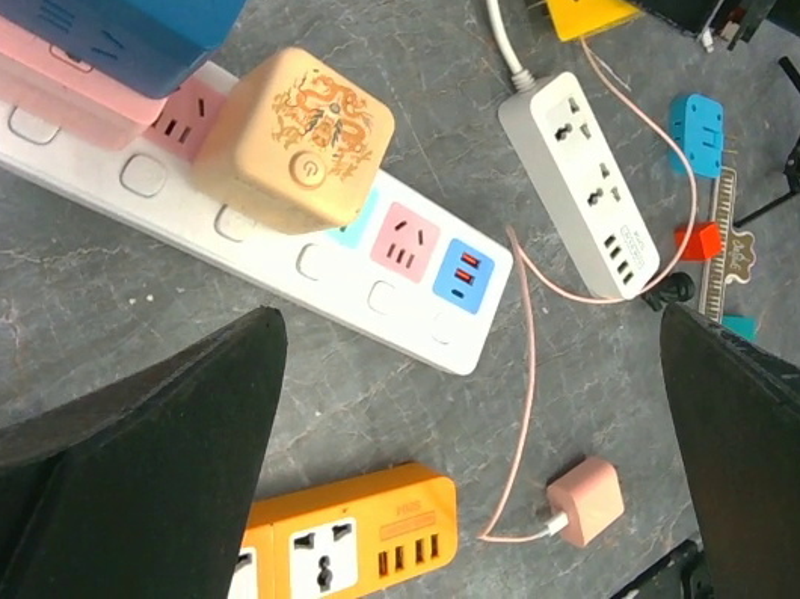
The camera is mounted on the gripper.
If the orange power strip at pixel <346, 537> is going to bump into the white power strip at pixel <545, 115> by moving sideways, it has to move which way in the picture, left or right? right
Would shifting the orange power strip at pixel <346, 537> to the right, in the camera's view, reduce its clearance from the white power strip at pixel <545, 115>? yes
A puck slides from the yellow plug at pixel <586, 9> horizontally toward the left border of the image. Will it go over the image's central vertical line? yes
